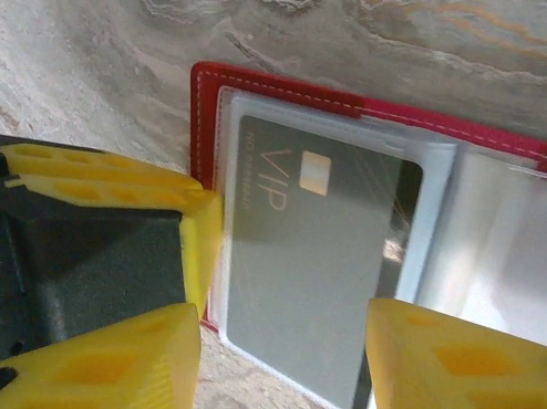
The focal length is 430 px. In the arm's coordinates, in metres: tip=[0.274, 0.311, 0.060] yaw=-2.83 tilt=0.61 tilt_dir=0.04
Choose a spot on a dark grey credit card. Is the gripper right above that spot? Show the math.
Dark grey credit card: pixel (310, 258)
Where the gripper would land: (349, 255)
Error right in the picture ≈ -0.012 m
Error up in the picture ≈ -0.005 m
Picture right, in the arm's axes = (cos(yaw), sin(yaw)) = (cos(-2.83), sin(-2.83)) = (-0.952, -0.307)
Picture up, in the arm's axes = (-sin(yaw), cos(yaw)) = (0.307, -0.952)
Move = error right × picture right + error up × picture up = -0.012 × (-0.952, -0.307) + (-0.005) × (0.307, -0.952) = (0.010, 0.008) m
Goal = tip + move = (0.274, 0.311) + (0.010, 0.008) = (0.284, 0.319) m
Length of the move = √(0.010² + 0.008²) = 0.013 m
Lined up (within 0.02 m)? 0.013 < 0.02, so yes
